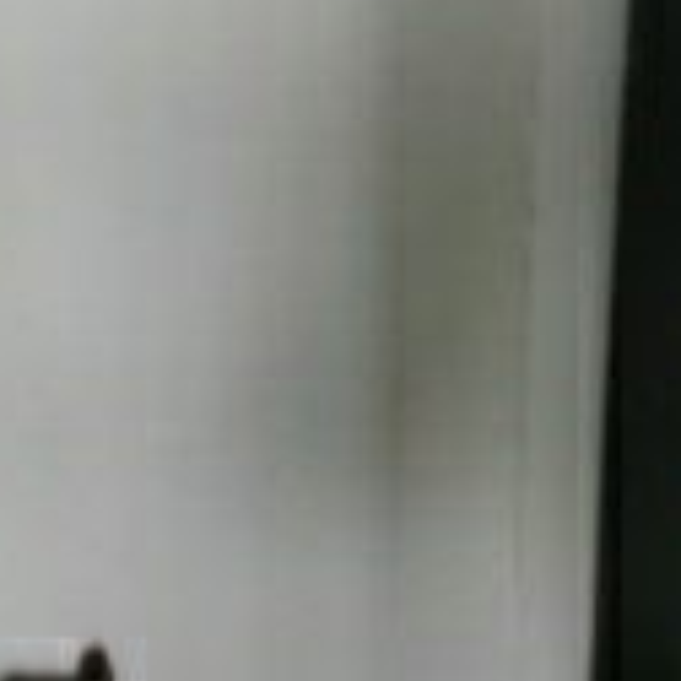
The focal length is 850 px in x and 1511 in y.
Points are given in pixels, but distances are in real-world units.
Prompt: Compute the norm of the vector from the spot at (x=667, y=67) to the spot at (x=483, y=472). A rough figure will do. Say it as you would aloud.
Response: Sixty-seven millimetres.

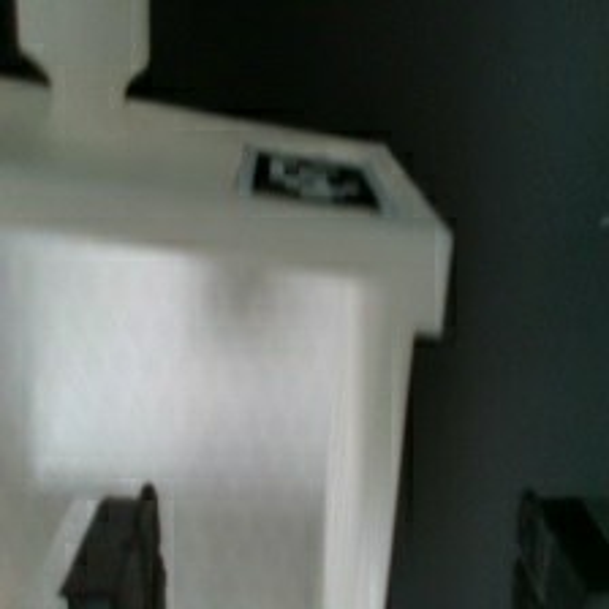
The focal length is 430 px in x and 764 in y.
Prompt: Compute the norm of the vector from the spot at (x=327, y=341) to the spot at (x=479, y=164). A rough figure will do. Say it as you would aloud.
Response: Forty-four millimetres.

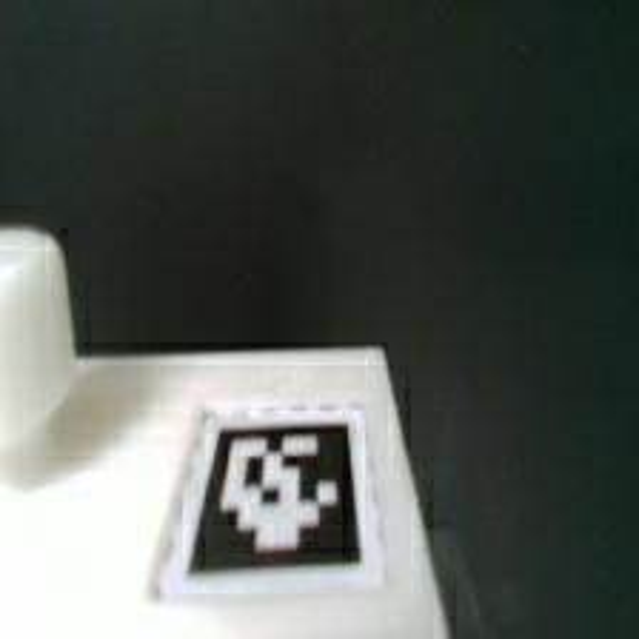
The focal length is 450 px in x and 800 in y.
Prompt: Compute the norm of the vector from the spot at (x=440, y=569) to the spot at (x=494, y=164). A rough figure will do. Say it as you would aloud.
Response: Seventy-eight millimetres.

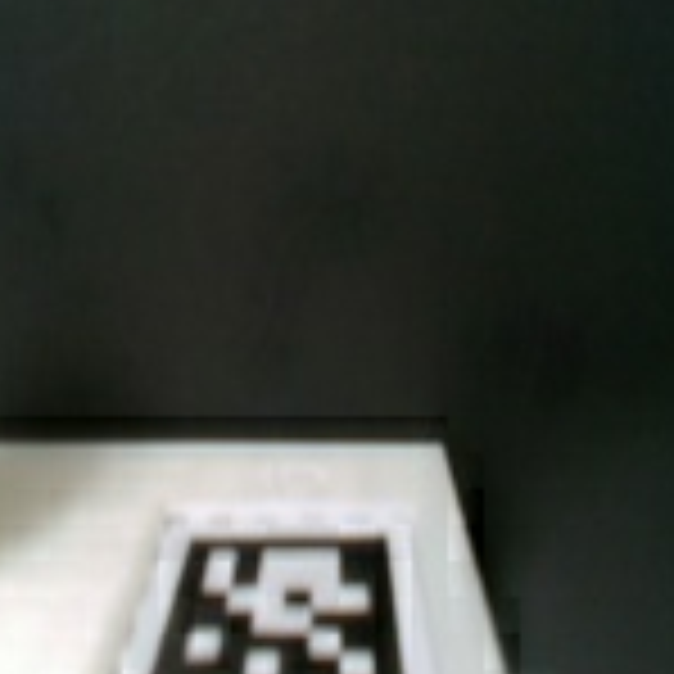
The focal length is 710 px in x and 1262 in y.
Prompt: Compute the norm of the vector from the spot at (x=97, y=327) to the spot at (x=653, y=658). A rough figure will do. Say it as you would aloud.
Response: Eighty millimetres.

